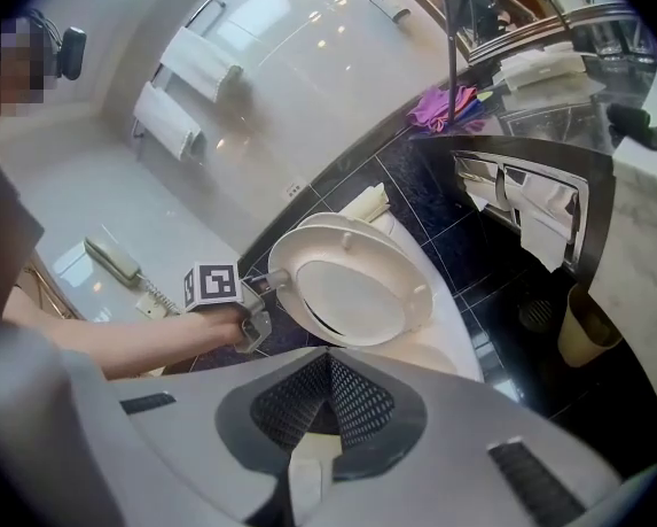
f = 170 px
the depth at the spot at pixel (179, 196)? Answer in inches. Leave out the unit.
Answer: 23.4
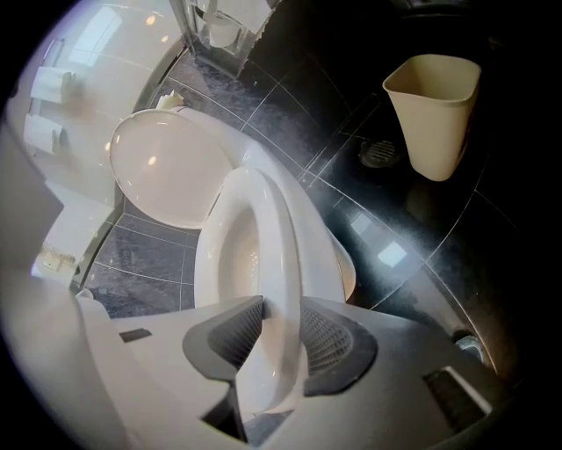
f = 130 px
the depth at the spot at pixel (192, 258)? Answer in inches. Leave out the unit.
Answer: 24.9
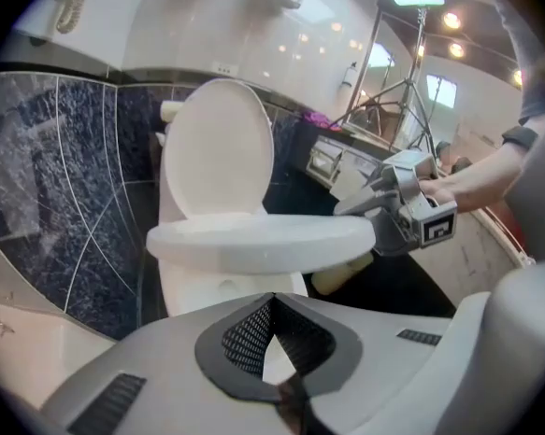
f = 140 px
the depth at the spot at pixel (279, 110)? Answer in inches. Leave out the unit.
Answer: 23.6
